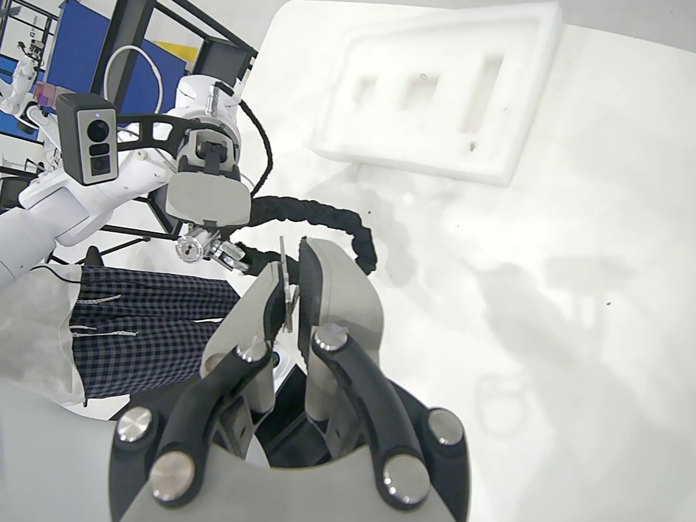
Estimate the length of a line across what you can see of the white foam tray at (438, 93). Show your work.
True span ~ 21.4 cm
Edge pixels: (422, 173), (446, 12)
Span in the image = sqrt((446 - 422)**2 + (173 - 12)**2) = 163 px
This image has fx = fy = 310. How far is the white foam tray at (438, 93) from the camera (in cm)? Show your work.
Depth = focal length * true span / span in the image = 310 * 21.4 / 163 = 40.7 cm
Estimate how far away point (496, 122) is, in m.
0.352
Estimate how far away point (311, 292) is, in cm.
10.8
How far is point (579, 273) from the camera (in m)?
0.315
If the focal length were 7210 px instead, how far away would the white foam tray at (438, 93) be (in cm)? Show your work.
Depth = focal length * true span / span in the image = 7210 * 21.4 / 163 = 946.6 cm
